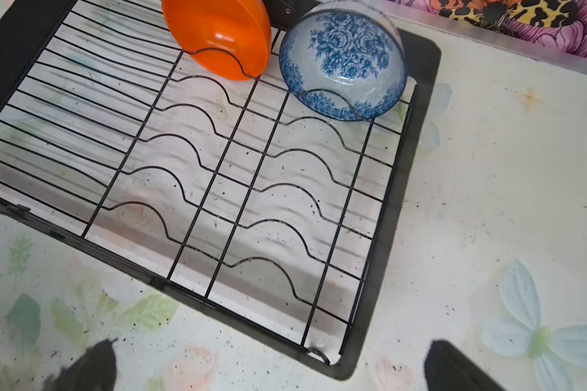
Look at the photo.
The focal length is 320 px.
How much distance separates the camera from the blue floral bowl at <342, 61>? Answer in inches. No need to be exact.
Roughly 13 inches.
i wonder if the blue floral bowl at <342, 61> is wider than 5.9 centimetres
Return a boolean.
True
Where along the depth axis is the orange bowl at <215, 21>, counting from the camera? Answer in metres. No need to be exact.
0.32 metres, roughly.
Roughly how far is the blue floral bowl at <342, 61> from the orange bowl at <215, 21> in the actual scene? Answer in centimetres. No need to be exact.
Estimated: 14 centimetres.
